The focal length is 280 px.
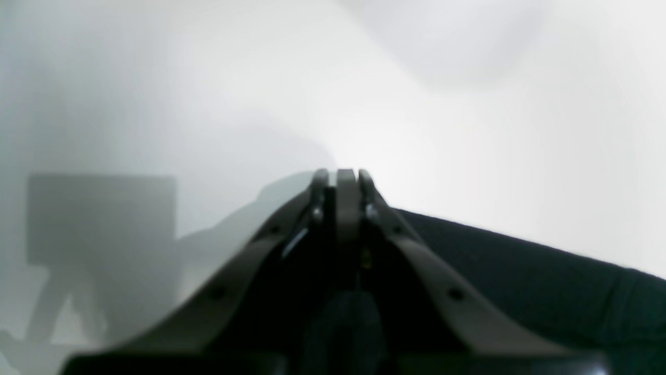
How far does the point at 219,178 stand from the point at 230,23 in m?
0.065

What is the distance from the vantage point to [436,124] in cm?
13.4

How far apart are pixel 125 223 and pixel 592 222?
23.0 centimetres

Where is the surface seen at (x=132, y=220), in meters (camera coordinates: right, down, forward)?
(-0.085, 0.012, 0.116)

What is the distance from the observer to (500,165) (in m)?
0.141

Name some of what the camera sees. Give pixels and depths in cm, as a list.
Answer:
- hem (520, 275): 14.1 cm

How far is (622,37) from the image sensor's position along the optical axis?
15.1 cm

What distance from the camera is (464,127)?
0.136m

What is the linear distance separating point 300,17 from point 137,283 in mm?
132

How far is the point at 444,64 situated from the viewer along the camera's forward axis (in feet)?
0.438

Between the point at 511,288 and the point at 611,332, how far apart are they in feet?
0.264

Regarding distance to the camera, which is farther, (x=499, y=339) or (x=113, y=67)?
(x=113, y=67)

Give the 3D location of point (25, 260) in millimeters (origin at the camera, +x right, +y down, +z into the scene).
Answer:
(-126, 28, 111)

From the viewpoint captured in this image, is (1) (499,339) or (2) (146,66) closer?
(1) (499,339)

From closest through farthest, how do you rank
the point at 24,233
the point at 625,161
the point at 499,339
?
1. the point at 499,339
2. the point at 24,233
3. the point at 625,161

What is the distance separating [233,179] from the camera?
0.119m

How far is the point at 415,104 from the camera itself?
131mm

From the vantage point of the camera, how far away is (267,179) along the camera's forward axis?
121 millimetres
